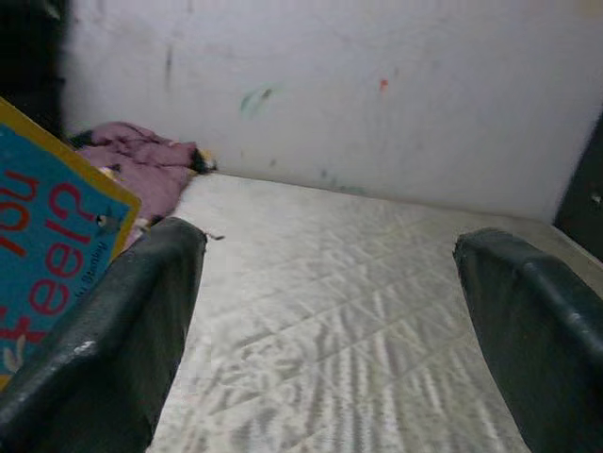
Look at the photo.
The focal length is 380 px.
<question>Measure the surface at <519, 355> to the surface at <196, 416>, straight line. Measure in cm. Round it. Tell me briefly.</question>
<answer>About 54 cm, straight-line.</answer>
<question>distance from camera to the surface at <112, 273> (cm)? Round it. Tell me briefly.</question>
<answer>About 7 cm.</answer>
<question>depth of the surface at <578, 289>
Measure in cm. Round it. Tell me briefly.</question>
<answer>7 cm from the camera.</answer>
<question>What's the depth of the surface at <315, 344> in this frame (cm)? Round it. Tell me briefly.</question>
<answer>Maybe 68 cm.</answer>
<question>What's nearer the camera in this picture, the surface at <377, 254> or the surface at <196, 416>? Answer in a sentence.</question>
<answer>The nearer one is the surface at <196, 416>.</answer>
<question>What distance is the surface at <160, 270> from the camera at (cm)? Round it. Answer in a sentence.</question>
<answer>I'd estimate 7 cm.</answer>
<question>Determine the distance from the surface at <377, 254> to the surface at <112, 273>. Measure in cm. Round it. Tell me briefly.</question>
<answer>roughly 98 cm</answer>
